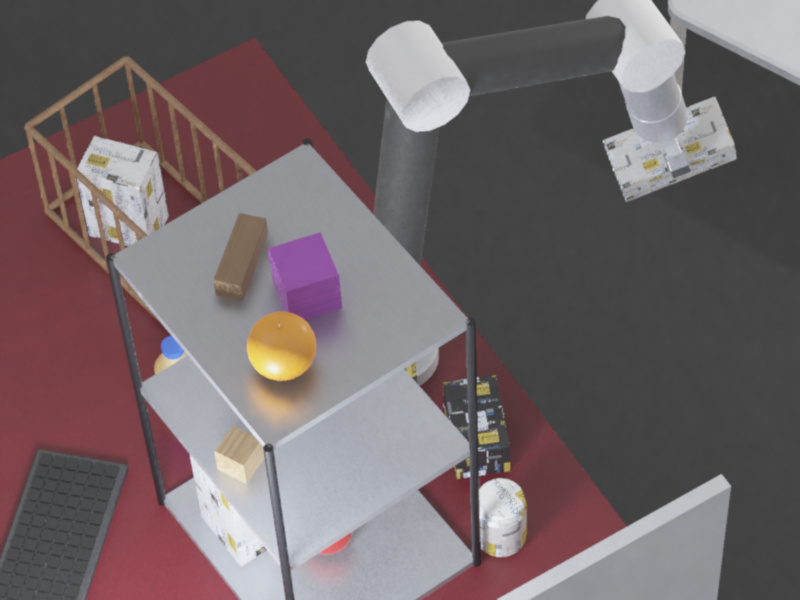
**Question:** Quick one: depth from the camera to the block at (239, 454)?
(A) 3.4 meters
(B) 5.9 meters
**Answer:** A

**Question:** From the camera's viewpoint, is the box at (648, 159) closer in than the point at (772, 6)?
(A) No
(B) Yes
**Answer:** B

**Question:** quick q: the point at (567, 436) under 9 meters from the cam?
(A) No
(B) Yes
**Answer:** B

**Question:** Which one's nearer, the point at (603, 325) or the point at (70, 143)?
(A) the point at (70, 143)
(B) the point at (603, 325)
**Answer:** A

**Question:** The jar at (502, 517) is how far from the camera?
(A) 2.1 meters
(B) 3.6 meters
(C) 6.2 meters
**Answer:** B

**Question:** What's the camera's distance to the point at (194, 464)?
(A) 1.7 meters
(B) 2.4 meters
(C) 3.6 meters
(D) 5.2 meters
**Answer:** C

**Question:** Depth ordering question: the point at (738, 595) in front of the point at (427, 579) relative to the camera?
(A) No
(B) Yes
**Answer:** A

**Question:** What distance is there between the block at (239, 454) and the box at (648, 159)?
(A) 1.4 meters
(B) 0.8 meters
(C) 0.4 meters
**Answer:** B

